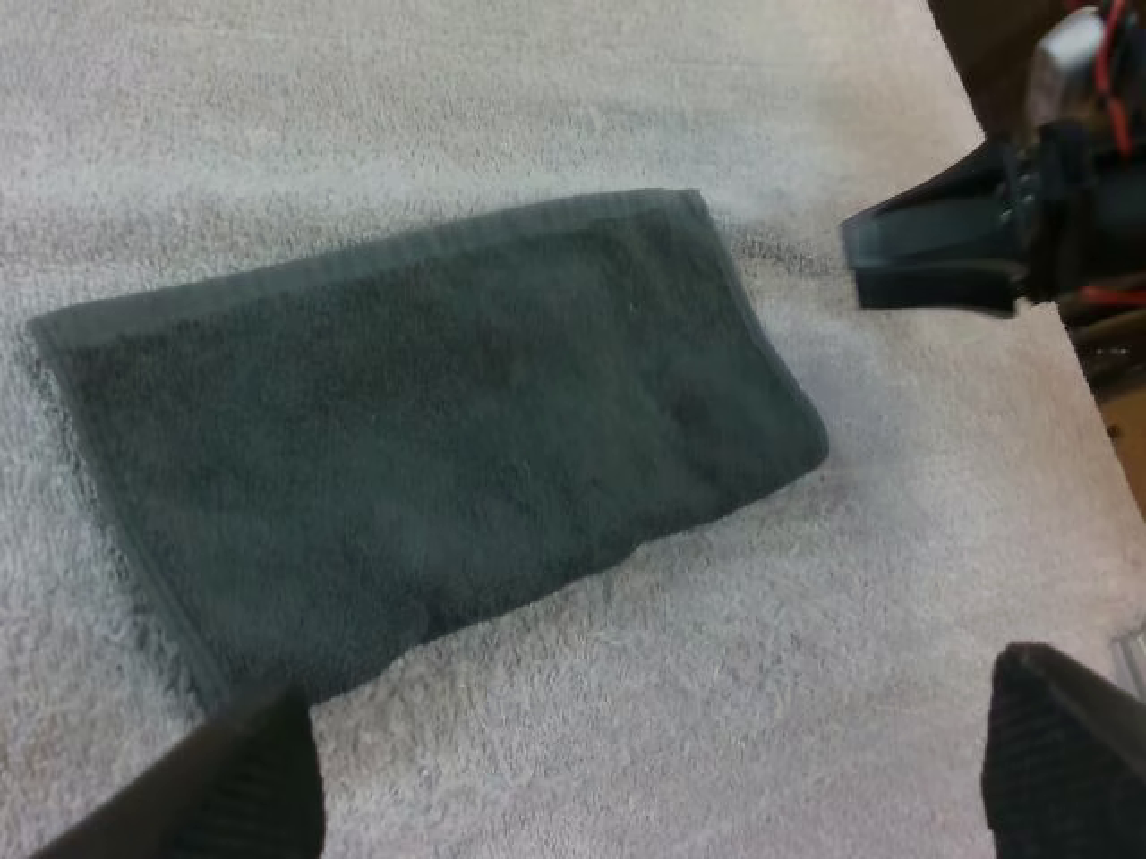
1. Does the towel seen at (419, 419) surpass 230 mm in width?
no
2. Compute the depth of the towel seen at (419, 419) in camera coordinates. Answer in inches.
15.5 in
